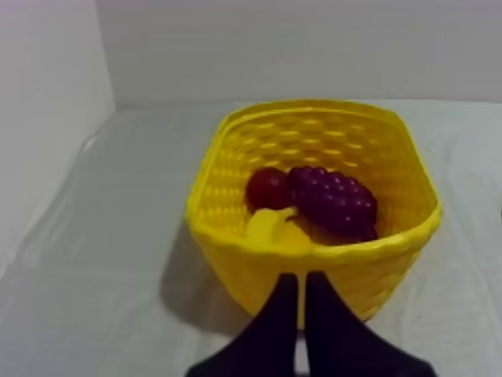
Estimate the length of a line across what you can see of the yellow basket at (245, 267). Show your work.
Actual span ≈ 18.5 cm
Edges: (186, 204), (441, 213)
Span in the image = sqrt((441 - 186)^2 + (213 - 204)^2) = 255 px
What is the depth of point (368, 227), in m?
0.360
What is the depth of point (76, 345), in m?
0.288
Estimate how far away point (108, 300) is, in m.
0.331
